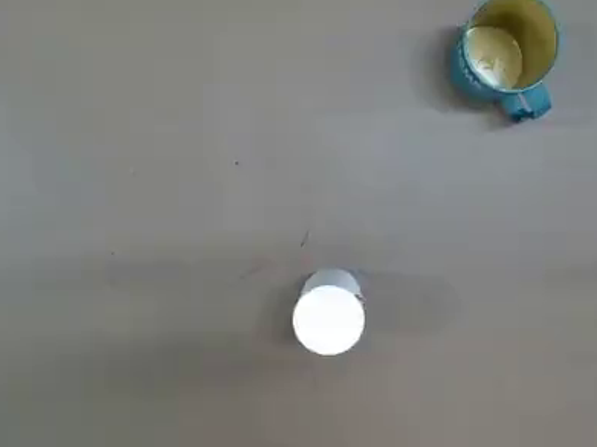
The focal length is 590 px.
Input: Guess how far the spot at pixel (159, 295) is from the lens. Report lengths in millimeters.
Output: 603 mm.
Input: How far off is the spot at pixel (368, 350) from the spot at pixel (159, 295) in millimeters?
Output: 215 mm.
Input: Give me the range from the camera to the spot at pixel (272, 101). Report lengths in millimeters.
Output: 581 mm.
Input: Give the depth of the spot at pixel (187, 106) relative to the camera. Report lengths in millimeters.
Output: 589 mm.
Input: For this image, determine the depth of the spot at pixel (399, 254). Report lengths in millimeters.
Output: 580 mm.
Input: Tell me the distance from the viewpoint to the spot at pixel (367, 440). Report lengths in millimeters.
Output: 594 mm.
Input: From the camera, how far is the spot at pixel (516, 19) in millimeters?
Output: 518 mm.
